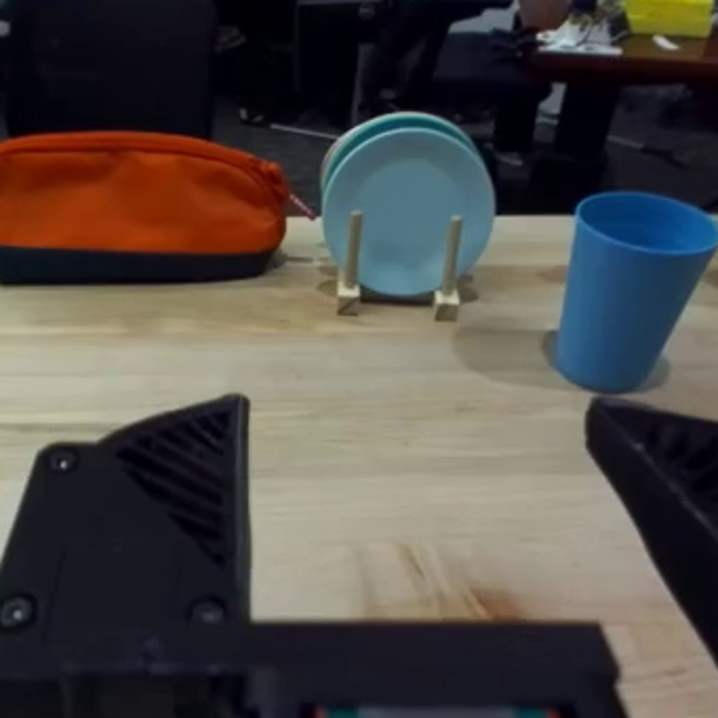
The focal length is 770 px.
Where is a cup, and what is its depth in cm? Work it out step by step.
Pixel: (630, 287)
Edges: (592, 392), (658, 194)
Apparent size = sqrt((658 - 592)^2 + (392 - 194)^2) = 209 px
Actual size ≈ 12.3 cm
Depth = focal length * actual size / apparent size = 770 * 12.3 / 209 = 45.3 cm
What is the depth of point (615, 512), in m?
0.391
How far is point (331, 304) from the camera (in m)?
0.553
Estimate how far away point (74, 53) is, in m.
1.477
